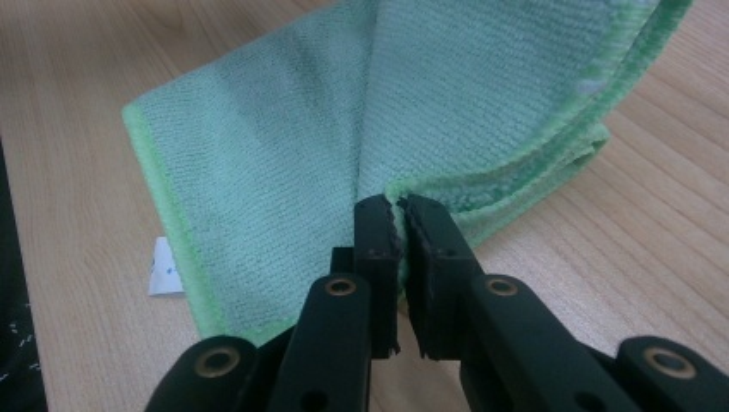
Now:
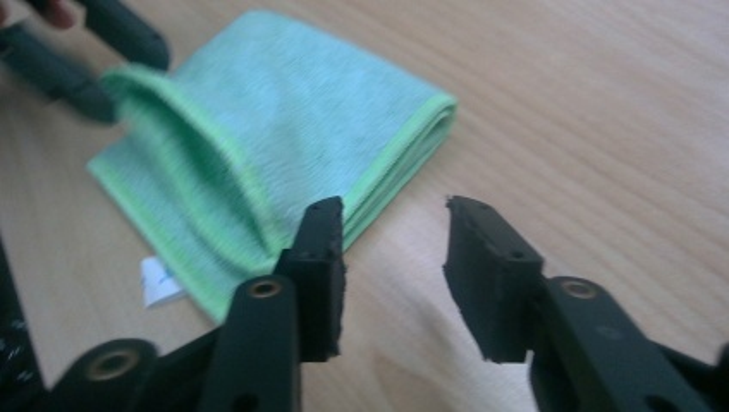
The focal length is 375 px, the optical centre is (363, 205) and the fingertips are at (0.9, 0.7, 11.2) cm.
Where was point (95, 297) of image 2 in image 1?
[106, 293]
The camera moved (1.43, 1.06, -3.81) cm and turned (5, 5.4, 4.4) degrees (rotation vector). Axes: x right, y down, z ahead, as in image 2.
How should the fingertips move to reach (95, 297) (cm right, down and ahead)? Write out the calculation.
Match in image 1: (106, 293)
Lens distortion: small
Without the rotation = (106, 293) rotated by (-5, -5.4, -4.4) degrees = (52, 360)
Parallax in y = 360 − 297 = 63 px
Pixels from centre = 360 − 205 = 155 px
Depth = (focal length × move down − pixels from centre × move ahead) / parallax = (375 × 1.06 − 155 × (-3.81)) / 63 = (397.5 − (-590.55)) / 63 = 988.05 / 63 = 15.7 cm
Right of the camera ≈ -11.4 cm
Down from the camera ≈ 3.9 cm
Offset = (right, down, depth) − fingertips = (-11.4, 3.9, 15.7) − (0.9, 0.7, 11.2) = (-12.3, 3.2, 4.5) cm
Between the fingers? no
